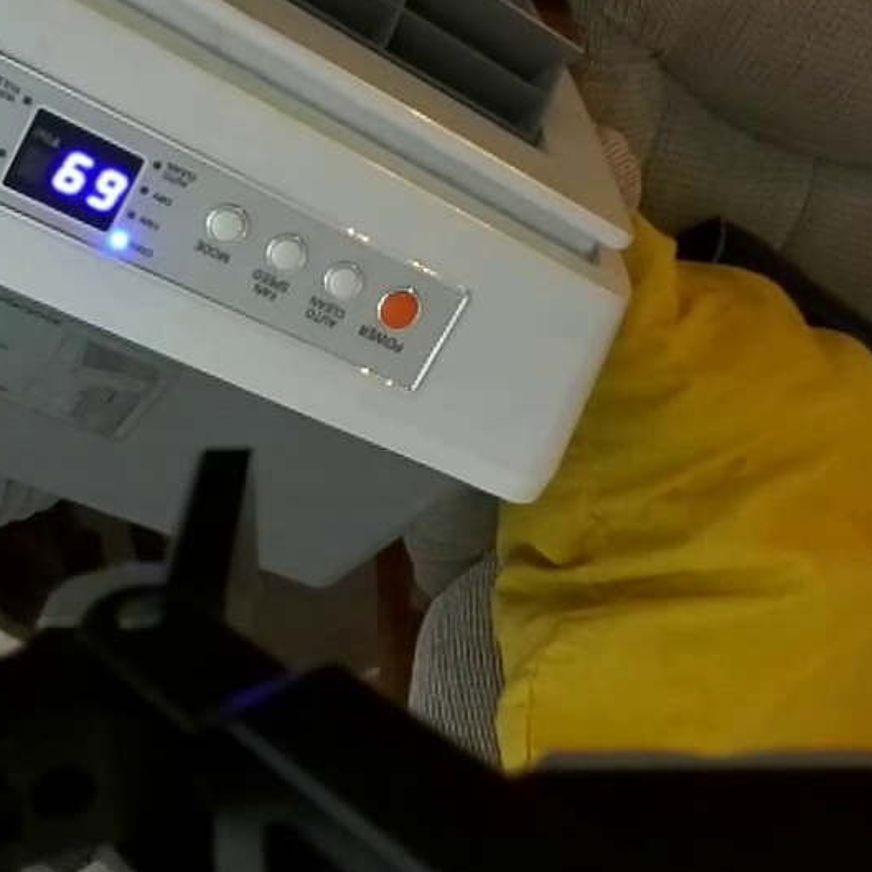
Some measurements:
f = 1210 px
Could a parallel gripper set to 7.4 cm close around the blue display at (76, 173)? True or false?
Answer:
True.
